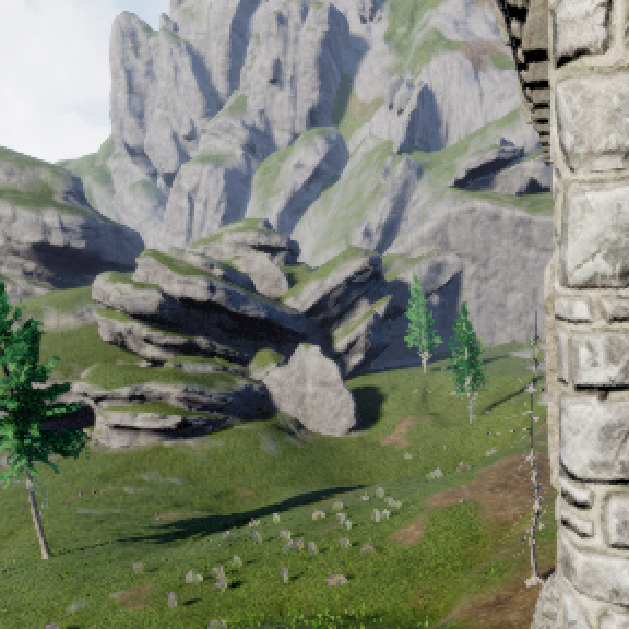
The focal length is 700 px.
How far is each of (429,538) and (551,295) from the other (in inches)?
882

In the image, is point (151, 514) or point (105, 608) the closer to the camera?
point (105, 608)

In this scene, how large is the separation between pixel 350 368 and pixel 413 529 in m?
47.2

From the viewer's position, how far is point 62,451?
122ft

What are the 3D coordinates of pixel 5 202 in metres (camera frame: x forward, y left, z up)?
(84.51, 31.47, 10.64)

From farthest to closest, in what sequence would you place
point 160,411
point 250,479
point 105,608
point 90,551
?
point 160,411 → point 250,479 → point 90,551 → point 105,608

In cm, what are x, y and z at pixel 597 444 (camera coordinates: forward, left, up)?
(409, -178, -81)

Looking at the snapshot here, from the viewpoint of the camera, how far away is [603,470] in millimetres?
4077

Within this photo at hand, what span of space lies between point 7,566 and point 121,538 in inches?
212

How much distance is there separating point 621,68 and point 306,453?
57.6m

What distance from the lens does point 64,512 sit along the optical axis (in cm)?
4611

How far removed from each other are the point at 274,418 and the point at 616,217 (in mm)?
63354

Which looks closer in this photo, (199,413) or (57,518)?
(57,518)

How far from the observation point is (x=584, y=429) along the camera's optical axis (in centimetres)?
414

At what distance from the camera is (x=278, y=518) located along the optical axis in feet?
119

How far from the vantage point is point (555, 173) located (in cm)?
430

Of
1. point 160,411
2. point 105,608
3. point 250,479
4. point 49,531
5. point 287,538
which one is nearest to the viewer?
point 105,608

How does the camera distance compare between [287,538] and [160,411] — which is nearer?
[287,538]

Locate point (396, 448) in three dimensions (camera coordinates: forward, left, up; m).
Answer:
(60.85, -7.40, -12.09)

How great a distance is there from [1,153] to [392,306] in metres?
48.5

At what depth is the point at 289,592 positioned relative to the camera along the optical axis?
2580 cm

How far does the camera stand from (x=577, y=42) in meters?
3.97

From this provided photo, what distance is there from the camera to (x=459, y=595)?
2128 cm
